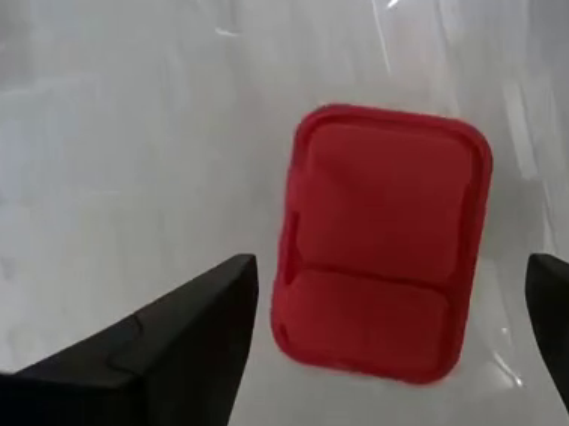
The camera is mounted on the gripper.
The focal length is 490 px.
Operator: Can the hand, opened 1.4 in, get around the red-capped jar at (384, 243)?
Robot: Nope
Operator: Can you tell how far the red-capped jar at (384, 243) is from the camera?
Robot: 4.4 in
